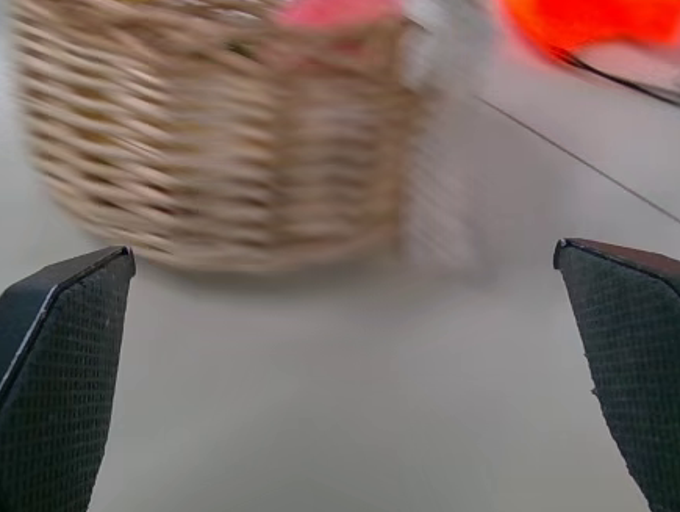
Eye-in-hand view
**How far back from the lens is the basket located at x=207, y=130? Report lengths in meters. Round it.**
0.19 meters

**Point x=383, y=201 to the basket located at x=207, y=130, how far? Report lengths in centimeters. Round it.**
7 centimeters

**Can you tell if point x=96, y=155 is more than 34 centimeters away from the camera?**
No

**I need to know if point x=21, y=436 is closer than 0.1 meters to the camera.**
Yes

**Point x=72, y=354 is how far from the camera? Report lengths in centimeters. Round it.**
7 centimeters

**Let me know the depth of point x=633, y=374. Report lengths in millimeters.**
84 millimeters

